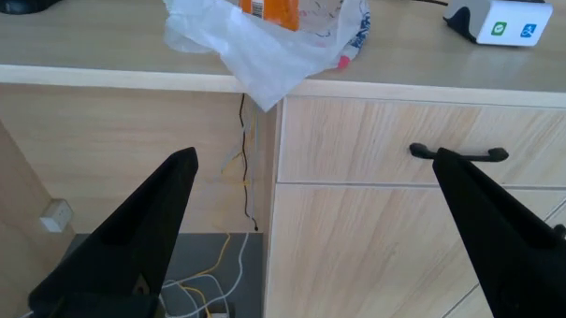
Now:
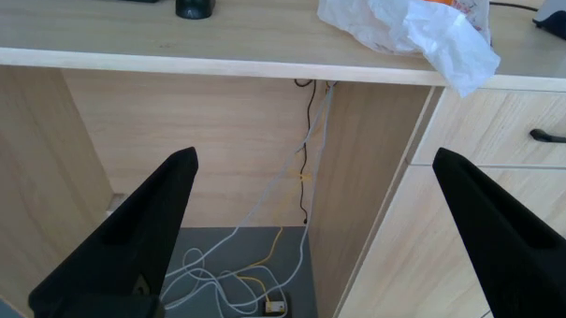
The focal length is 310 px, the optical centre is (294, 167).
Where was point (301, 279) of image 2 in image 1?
[248, 289]
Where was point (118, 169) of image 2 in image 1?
[52, 174]
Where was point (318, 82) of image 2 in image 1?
hidden
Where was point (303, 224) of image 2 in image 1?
[254, 230]
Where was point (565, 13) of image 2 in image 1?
[467, 10]
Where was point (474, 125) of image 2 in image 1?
[337, 139]
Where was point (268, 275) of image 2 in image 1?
[213, 285]
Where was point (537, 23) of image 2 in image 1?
[447, 21]
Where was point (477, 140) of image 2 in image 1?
[349, 156]
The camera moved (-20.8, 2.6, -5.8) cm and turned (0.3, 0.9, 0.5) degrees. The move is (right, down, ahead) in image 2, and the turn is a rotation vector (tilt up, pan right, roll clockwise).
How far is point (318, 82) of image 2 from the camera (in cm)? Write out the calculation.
Same point in image 1: hidden, so can't triangulate
Estimated depth: about 86.2 cm
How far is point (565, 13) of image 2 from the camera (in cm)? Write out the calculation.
Same point in image 1: (467, 10)
Lens distortion: small
Without the rotation = (467, 10) rotated by (-0.3, -0.9, -0.5) degrees = (459, 12)
Disparity in x = 459 - 565 = -106 px
Pixels from centre = 459 - 294 = 165 px
Depth = (focal length * move right - pixels from centre * move ahead) / disparity = (310 * (-20.8) - 165 * (-5.8)) / (-106) = (-6448 - (-957)) / (-106) = -5491 / (-106) = 51.8 cm
